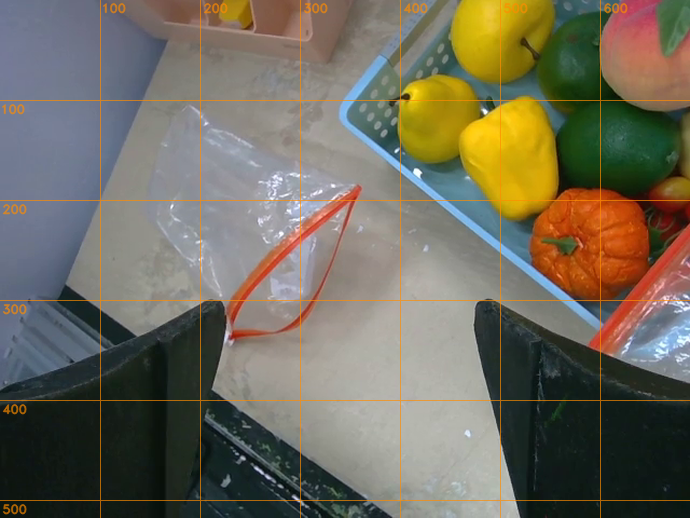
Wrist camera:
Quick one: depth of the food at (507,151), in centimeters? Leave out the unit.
31.2
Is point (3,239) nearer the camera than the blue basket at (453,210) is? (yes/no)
no
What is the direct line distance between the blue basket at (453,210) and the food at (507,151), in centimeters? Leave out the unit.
6.2
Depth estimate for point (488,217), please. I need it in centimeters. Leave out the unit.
37.3
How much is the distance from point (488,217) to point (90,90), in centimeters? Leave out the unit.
56.4
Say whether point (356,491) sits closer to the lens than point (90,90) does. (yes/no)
yes
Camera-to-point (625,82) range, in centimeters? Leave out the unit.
25.8
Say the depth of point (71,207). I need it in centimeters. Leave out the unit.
61.2
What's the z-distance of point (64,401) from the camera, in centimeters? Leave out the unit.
6.7
